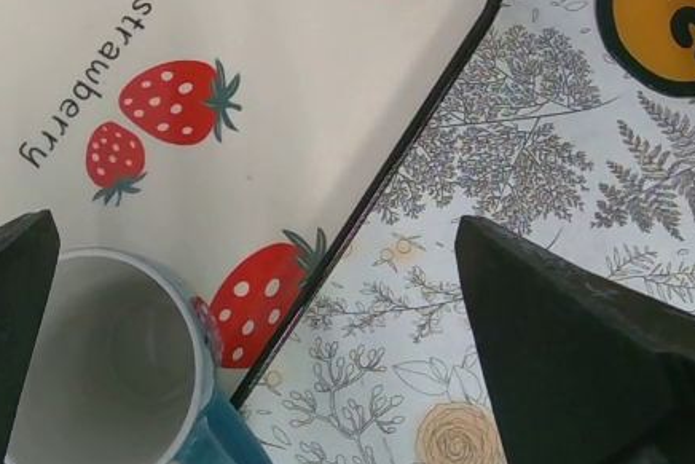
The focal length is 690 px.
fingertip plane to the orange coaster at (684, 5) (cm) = 19.0
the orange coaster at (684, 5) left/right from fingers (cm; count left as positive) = -21.2
